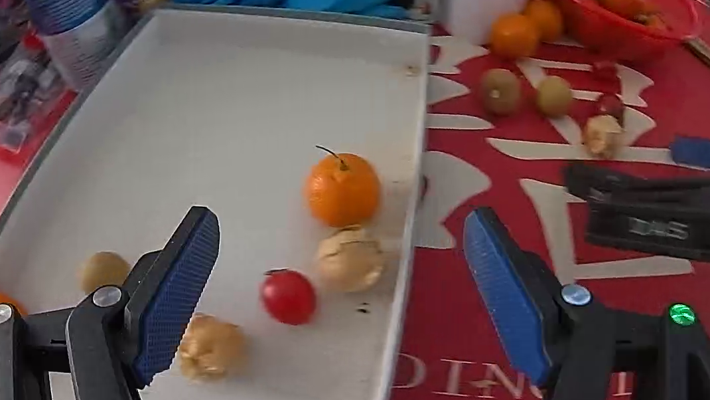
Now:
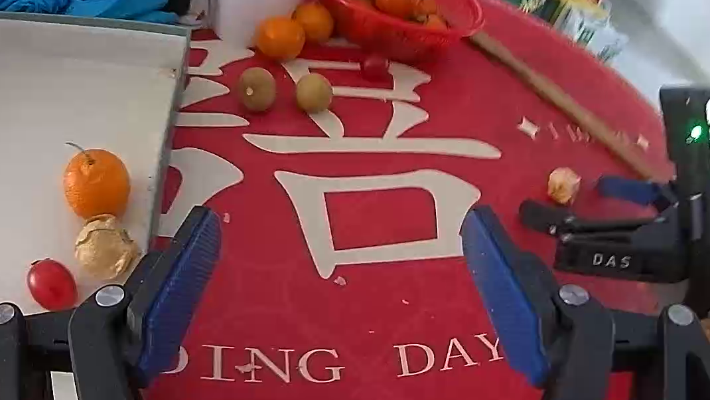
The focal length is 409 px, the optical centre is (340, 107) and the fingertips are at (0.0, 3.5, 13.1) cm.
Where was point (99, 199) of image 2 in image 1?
[353, 207]
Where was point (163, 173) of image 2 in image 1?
[419, 179]
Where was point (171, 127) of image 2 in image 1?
[425, 130]
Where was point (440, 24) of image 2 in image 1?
[661, 25]
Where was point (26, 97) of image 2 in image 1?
[246, 93]
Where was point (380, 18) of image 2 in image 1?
[609, 18]
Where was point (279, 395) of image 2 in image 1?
out of view
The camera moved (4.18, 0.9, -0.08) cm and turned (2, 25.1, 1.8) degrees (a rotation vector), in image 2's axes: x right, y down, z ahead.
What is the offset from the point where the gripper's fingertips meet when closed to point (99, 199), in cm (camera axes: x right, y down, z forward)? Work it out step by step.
Match in image 1: (353, 207)
Lens distortion: too large to triangulate
Depth by eye ≈ 16.3 cm
Right of the camera ≈ -11.2 cm
Down from the camera ≈ 4.3 cm
Offset = (right, down, depth) − fingertips = (-11.2, 4.3, 16.3) − (0.0, 3.5, 13.1) = (-11.2, 0.8, 3.2) cm
Between the fingers? no
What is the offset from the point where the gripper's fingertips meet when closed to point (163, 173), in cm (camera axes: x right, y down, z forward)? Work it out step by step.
Match in image 1: (419, 179)
Lens distortion: too large to triangulate
Depth by eye ≈ 19.0 cm
Right of the camera ≈ -8.9 cm
Down from the camera ≈ 3.3 cm
Offset = (right, down, depth) − fingertips = (-8.9, 3.3, 19.0) − (0.0, 3.5, 13.1) = (-8.9, -0.2, 5.9) cm
Between the fingers? no
